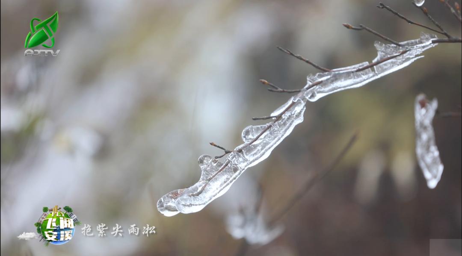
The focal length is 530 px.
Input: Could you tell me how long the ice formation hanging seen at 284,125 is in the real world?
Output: 17.0 centimetres.
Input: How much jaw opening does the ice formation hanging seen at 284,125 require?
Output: 1.3 centimetres.
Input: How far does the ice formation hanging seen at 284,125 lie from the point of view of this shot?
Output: 28.4 centimetres.
